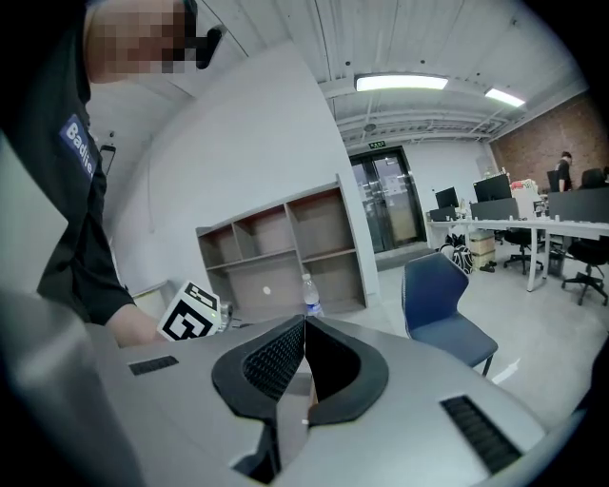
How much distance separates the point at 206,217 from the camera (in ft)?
2.779

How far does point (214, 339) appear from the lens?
0.067 meters

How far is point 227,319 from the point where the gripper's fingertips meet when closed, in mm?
159

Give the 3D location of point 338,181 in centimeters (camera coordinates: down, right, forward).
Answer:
(-26.4, 13.3, 56.3)

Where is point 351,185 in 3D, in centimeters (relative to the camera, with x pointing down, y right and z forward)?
(-28.8, 22.2, 66.2)

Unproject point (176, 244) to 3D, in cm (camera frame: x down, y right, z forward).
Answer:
(0.3, -108.2, 96.0)

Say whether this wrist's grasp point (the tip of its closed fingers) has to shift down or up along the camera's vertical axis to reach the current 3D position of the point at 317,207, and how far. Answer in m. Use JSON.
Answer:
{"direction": "up", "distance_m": 0.236}

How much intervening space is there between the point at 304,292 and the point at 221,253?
0.626 metres

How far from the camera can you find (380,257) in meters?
3.084

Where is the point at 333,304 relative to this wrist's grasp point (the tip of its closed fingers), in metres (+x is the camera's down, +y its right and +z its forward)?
(0.257, 0.146, 0.595)

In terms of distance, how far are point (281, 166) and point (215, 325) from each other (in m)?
0.764

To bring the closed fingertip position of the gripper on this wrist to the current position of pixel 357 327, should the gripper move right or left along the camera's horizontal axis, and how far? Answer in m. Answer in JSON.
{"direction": "right", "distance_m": 0.041}

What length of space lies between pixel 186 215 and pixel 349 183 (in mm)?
1151

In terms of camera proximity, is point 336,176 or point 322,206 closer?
point 336,176

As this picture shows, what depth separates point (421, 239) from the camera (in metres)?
2.896

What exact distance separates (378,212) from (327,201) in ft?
9.278

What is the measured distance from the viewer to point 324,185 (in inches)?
26.74

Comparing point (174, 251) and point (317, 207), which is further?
point (174, 251)

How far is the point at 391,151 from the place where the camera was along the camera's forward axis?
276.5cm

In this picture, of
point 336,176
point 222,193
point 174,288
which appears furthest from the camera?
point 174,288

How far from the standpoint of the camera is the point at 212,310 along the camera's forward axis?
0.161 meters

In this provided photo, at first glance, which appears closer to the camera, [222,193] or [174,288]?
[222,193]

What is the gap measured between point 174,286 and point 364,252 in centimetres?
159.2

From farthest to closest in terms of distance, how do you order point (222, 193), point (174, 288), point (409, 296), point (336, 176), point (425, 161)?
1. point (425, 161)
2. point (174, 288)
3. point (222, 193)
4. point (409, 296)
5. point (336, 176)

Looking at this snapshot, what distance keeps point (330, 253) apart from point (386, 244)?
3.000m

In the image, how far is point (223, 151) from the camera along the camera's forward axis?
76.5 centimetres

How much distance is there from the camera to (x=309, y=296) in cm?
56.1
